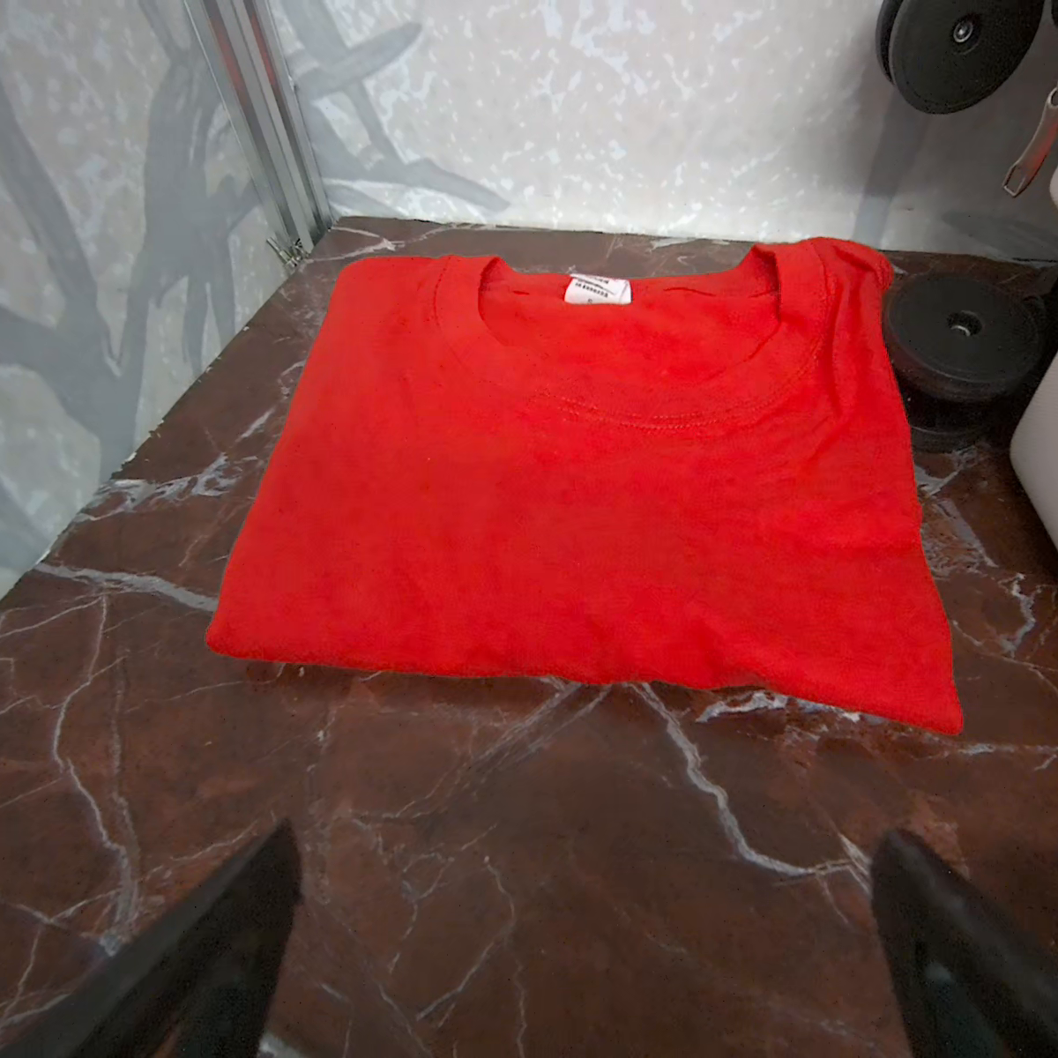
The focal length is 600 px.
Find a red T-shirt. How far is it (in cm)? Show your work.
Location: (599, 494)
Endpoints: (287, 422), (915, 489)
Apparent size = √((915 − 287)² + (489 − 422)²) = 632 px
True size ≈ 23.9 cm
Depth = focal length × true size / apparent size = 600 × 23.9 / 632 = 22.7 cm
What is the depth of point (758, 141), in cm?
36.8
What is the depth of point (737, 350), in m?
0.266
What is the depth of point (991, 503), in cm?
23.5
